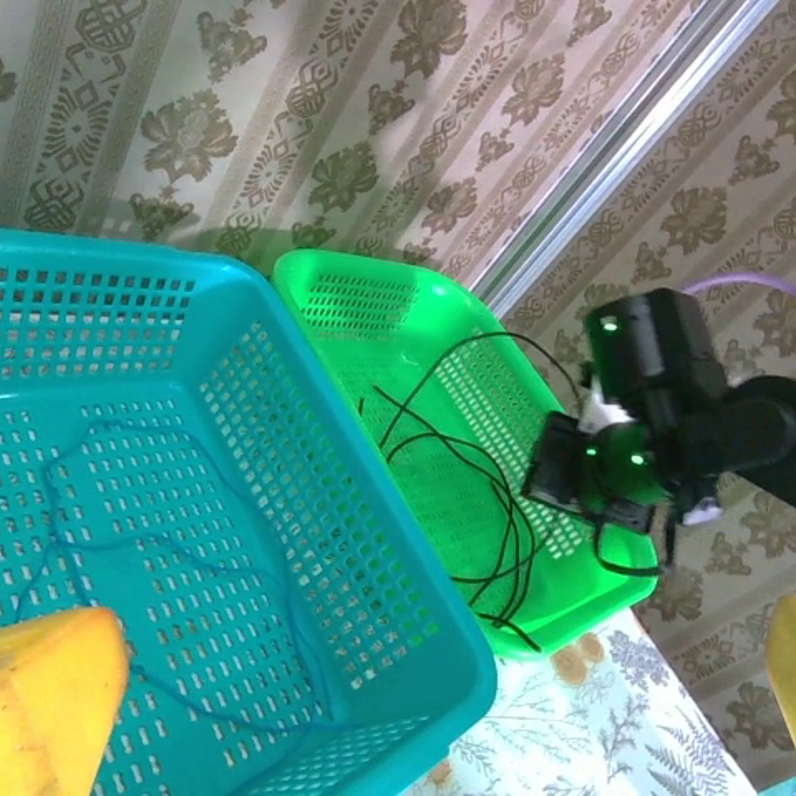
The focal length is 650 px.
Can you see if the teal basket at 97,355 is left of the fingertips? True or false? true
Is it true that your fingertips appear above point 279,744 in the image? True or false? true
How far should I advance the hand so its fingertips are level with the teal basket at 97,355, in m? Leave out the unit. 0.338
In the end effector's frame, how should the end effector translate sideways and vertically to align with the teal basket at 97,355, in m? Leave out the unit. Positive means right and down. -0.232, 0.093
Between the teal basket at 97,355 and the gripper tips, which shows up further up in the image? the teal basket at 97,355
